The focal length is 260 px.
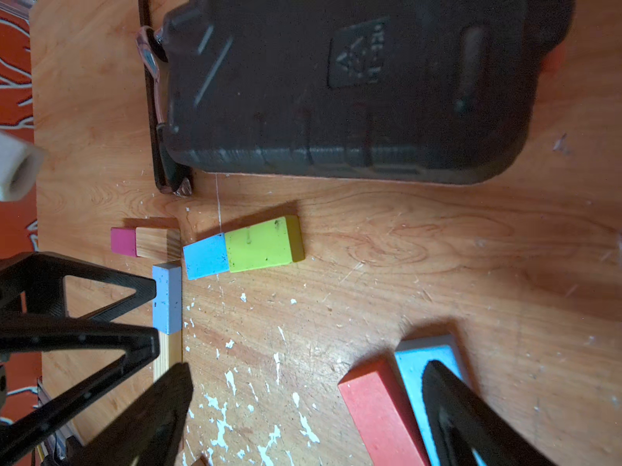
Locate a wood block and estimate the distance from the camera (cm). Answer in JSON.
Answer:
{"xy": [151, 242], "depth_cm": 26.6}

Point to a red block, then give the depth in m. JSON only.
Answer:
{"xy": [383, 416], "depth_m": 0.141}

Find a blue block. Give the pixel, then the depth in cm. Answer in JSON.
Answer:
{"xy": [411, 363], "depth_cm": 13.3}

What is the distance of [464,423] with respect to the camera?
74 mm

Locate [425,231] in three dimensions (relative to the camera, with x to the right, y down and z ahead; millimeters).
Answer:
(61, -1, 140)

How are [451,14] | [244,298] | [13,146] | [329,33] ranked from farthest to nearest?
[244,298], [13,146], [329,33], [451,14]

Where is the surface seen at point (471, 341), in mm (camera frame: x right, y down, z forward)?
(80, 50, 131)

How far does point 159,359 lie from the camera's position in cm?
26.8

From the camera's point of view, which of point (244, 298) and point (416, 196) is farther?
point (244, 298)

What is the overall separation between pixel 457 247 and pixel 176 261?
25.3 centimetres

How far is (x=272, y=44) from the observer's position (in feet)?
0.396

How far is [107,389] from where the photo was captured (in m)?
0.127

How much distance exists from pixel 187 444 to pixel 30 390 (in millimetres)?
589

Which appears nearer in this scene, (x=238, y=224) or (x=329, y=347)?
(x=329, y=347)

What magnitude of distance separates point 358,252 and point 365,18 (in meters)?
0.107

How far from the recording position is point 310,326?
182 mm

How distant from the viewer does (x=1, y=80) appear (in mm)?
498

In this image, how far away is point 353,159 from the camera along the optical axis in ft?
0.337

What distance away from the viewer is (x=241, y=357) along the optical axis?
22.1 centimetres
